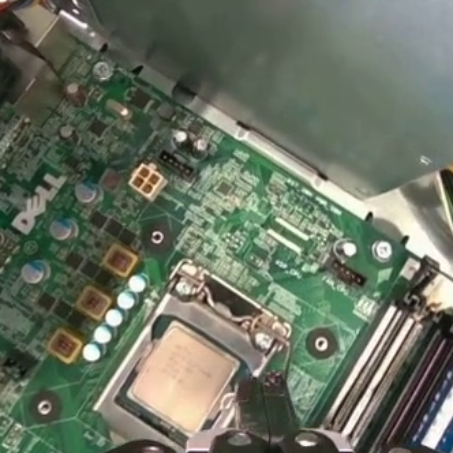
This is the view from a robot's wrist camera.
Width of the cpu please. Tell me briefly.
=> That'd be about 3.1 centimetres.
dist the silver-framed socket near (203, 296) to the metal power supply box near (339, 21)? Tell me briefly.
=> 12.6 centimetres or so.
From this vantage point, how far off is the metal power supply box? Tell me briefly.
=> It's 11.5 centimetres away.
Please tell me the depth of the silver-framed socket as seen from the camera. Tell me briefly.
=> The camera is 20.9 centimetres from the silver-framed socket.
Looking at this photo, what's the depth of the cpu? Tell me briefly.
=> 20.3 centimetres or so.
